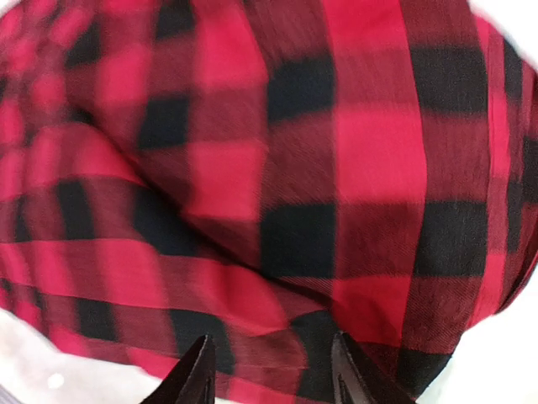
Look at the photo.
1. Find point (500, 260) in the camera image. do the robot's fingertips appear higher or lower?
lower
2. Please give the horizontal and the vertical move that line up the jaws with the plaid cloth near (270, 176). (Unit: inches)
0.0 left / 1.6 up
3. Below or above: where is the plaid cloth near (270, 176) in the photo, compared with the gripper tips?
above
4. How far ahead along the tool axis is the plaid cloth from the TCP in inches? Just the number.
2.6
